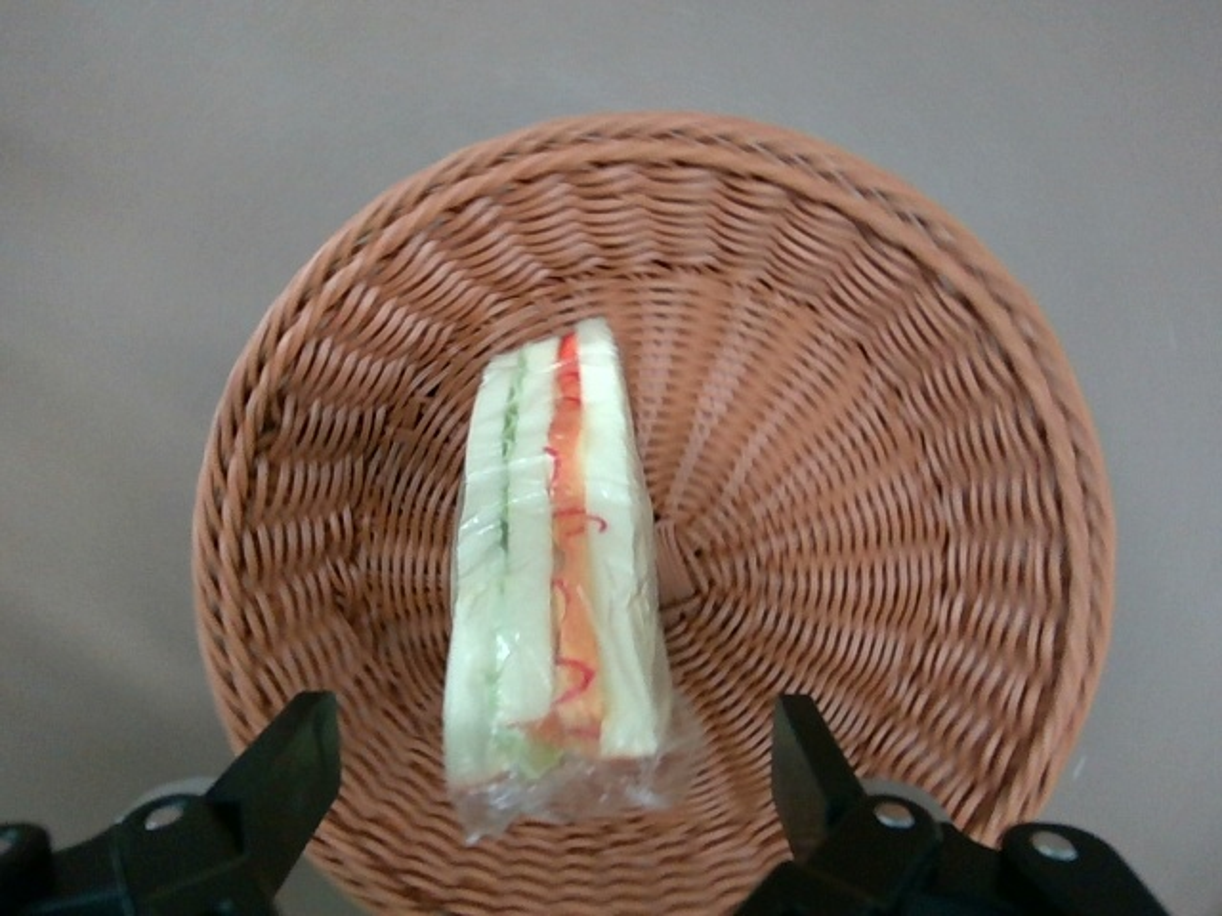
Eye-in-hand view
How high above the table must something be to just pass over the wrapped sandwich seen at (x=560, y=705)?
12.3 cm.
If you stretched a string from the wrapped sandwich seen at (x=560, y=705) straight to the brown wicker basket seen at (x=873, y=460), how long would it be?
15.5 cm.
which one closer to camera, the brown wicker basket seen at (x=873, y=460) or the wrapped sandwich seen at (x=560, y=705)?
The wrapped sandwich.
